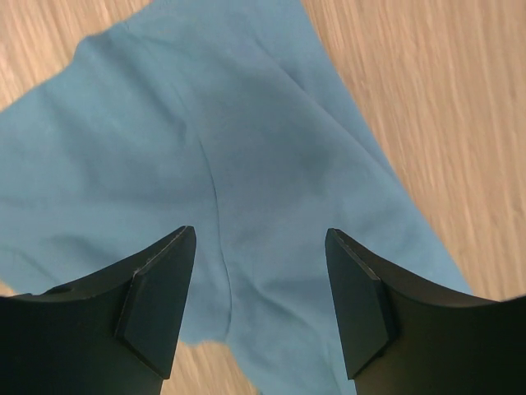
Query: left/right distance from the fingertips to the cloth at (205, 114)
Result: left by 40 millimeters
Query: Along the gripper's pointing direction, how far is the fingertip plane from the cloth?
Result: around 114 millimeters
